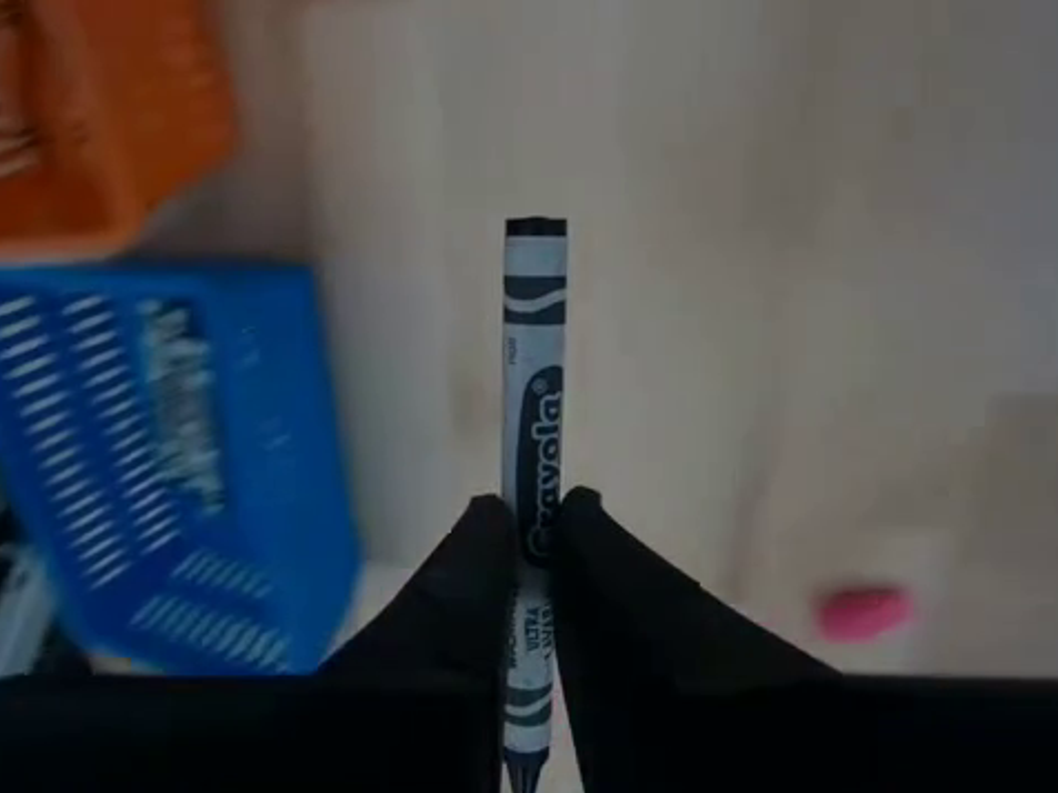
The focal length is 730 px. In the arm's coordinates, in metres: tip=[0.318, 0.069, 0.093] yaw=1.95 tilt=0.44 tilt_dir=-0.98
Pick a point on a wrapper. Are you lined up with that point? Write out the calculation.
Wrapper: at (534, 529)
Where the gripper would land: (655, 324)
Offset right in the picture ≈ 0.004 m
Offset up in the picture ≈ 0.006 m, ignoring height (the point only appears below the landing spot because of the viewpoint)
Picture right, in the arm's axes = (cos(yaw), sin(yaw)) = (cos(1.95), sin(1.95)) = (-0.370, 0.929)
Picture up, in the arm's axes = (-sin(yaw), cos(yaw)) = (-0.929, -0.370)
Move = offset right × picture right + offset up × picture up = 0.004 × (-0.370, 0.929) + 0.006 × (-0.929, -0.370) = (-0.007, 0.001) m
Target = tip + move = (0.318, 0.069) + (-0.007, 0.001) = (0.311, 0.070) m
Distance to move = √((-0.007)² + 0.001²) = 0.007 m
Lined up (within 0.02 m)? 0.007 < 0.02, so yes
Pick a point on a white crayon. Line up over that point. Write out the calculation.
White crayon: at (534, 380)
Where the gripper would land: (655, 324)
Offset right in the picture ≈ 0.001 m
Offset up in the picture ≈ 0.024 m, ignoring height (the point only appears below the landing spot because of the viewpoint)
Picture right, in the arm's axes = (cos(yaw), sin(yaw)) = (cos(1.95), sin(1.95)) = (-0.370, 0.929)
Picture up, in the arm's axes = (-sin(yaw), cos(yaw)) = (-0.929, -0.370)
Move = offset right × picture right + offset up × picture up = 0.001 × (-0.370, 0.929) + 0.024 × (-0.929, -0.370) = (-0.023, -0.008) m
Target = tip + move = (0.318, 0.069) + (-0.023, -0.008) = (0.295, 0.061) m
Distance to move = √((-0.023)² + (-0.008)²) = 0.024 m
Lined up before the move (within 0.02 m)? 0.024 ≥ 0.02, so no
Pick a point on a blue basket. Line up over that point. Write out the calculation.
Blue basket: at (141, 445)
Where the gripper would land: (655, 324)
Offset right in the picture ≈ -0.190 m
Offset up in the picture ≈ -0.076 m
Picture right, in the arm's axes = (cos(yaw), sin(yaw)) = (cos(1.95), sin(1.95)) = (-0.370, 0.929)
Picture up, in the arm's axes = (-sin(yaw), cos(yaw)) = (-0.929, -0.370)
Move = offset right × picture right + offset up × picture up = -0.190 × (-0.370, 0.929) + (-0.076) × (-0.929, -0.370) = (0.141, -0.148) m
Target = tip + move = (0.318, 0.069) + (0.141, -0.148) = (0.459, -0.079) m
Distance to move = √(0.141² + (-0.148)²) = 0.204 m
Lined up before the move (within 0.02 m)? 0.204 ≥ 0.02, so no
